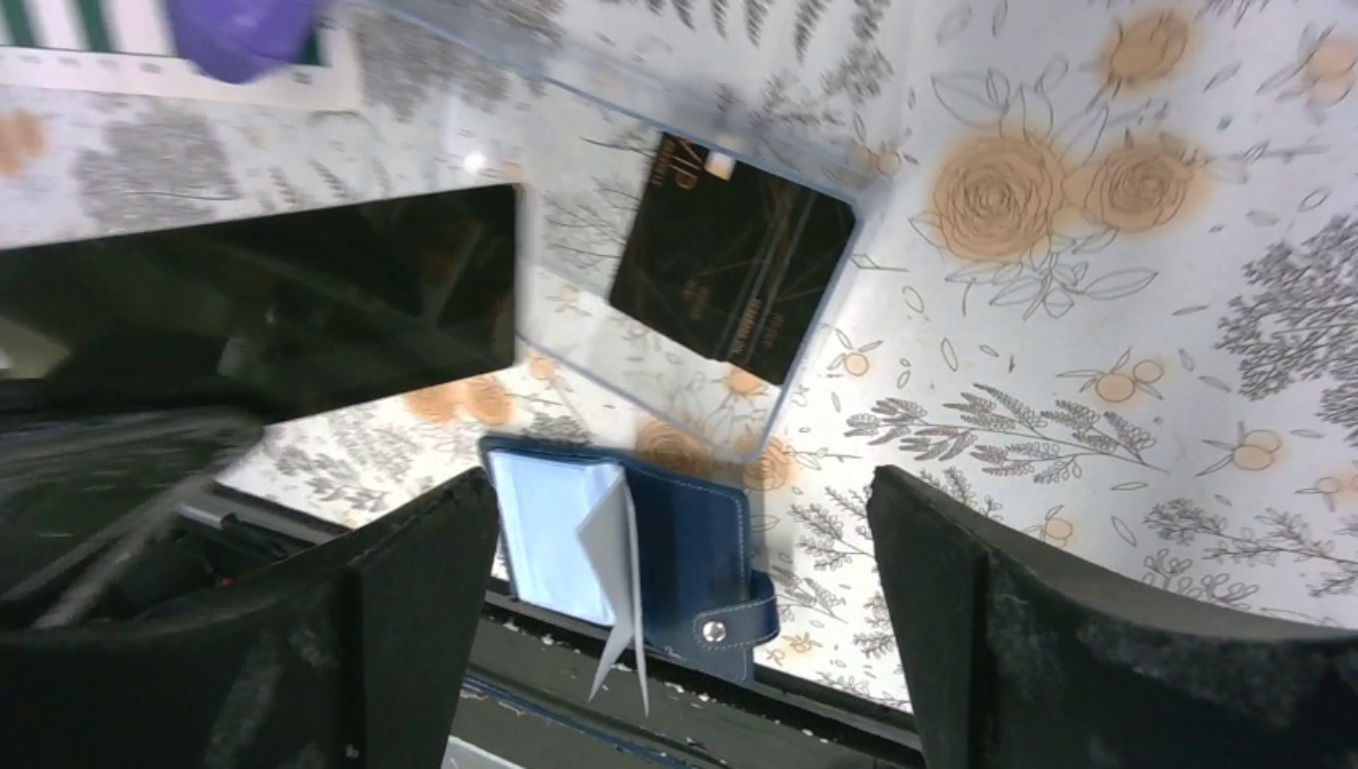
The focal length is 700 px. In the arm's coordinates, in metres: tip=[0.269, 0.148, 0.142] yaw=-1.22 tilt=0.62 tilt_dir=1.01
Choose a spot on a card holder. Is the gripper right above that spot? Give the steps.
Card holder: at (630, 543)
Going straight down, the gripper lands at: (832, 310)
Error right in the picture ≈ -0.083 m
Error up in the picture ≈ -0.119 m
Picture right, in the arm's axes = (cos(yaw), sin(yaw)) = (cos(-1.22), sin(-1.22)) = (0.344, -0.939)
Picture up, in the arm's axes = (-sin(yaw), cos(yaw)) = (0.939, 0.344)
Move = error right × picture right + error up × picture up = -0.083 × (0.344, -0.939) + (-0.119) × (0.939, 0.344) = (-0.140, 0.037) m
Goal = tip + move = (0.269, 0.148) + (-0.140, 0.037) = (0.129, 0.185) m
Distance to move = √((-0.140)² + 0.037²) = 0.145 m
Lined up (within 0.02 m)? 0.145 ≥ 0.02, so no
